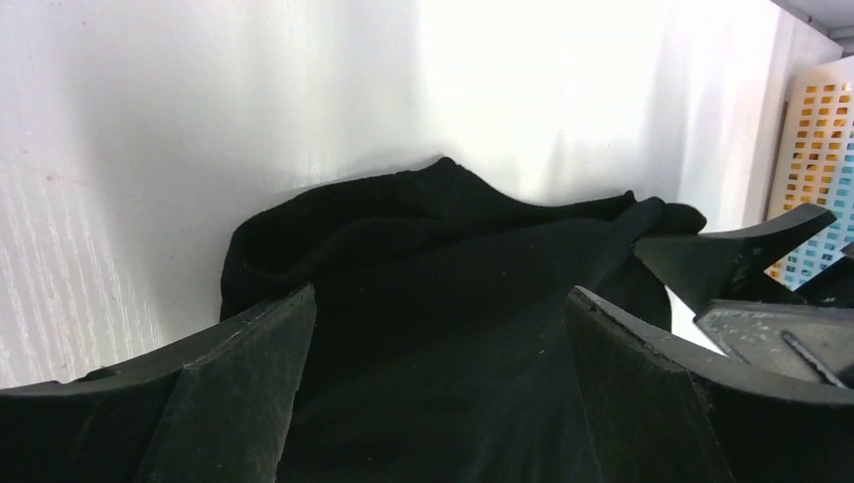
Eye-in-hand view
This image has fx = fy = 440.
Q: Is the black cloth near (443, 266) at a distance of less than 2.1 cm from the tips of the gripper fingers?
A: no
